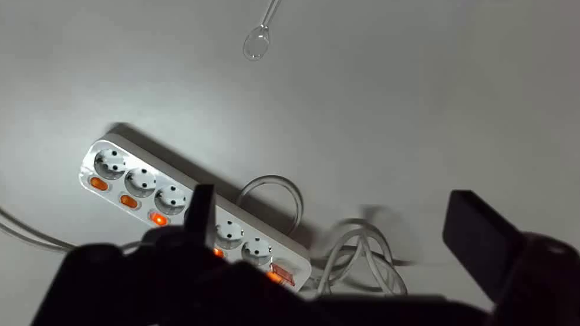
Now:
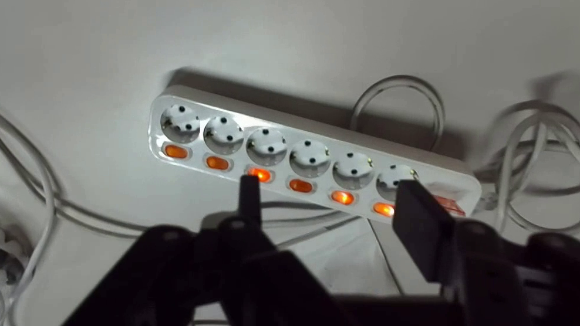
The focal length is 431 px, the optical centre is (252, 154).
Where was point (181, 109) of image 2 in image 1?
[113, 153]
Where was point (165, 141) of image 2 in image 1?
[93, 173]
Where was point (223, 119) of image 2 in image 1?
[144, 170]
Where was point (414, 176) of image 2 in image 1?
[270, 250]
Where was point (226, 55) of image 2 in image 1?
[161, 124]
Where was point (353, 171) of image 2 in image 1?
[229, 235]
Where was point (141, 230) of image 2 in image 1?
[46, 239]
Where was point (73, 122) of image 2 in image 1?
[19, 135]
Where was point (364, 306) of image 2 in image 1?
on the gripper
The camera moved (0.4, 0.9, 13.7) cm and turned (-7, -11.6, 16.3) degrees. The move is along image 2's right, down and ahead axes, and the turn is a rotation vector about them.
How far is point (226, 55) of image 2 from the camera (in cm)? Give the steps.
Match in image 1: (161, 124)
Lens distortion: small
Corrected for the turn = (161, 124) rotated by (7, 11.6, -16.3) degrees = (236, 87)
Parallax in y = 87 - 55 = 32 px
Pixels from centre = 87 - 154 = -67 px
Depth = (focal length × move down - pixels from centre × move ahead) / parallax = (431 × 0.9 - (-67) × 13.7) / 32 = (387.9 - (-917.9)) / 32 = 1305.8 / 32 = 40.8 cm
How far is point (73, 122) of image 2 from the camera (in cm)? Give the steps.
Match in image 1: (19, 135)
Lens distortion: small
Corrected for the turn = (19, 135) rotated by (7, 11.6, -16.3) degrees = (117, 136)
Parallax in x = 117 - 73 = 44 px
Pixels from centre = 117 - 252 = -135 px
Depth = (focal length × move right - pixels from centre × move ahead) / parallax = (431 × 0.4 - (-135) × 13.7) / 44 = (172.4 - (-1849.5)) / 44 = 2021.9 / 44 = 46.0 cm
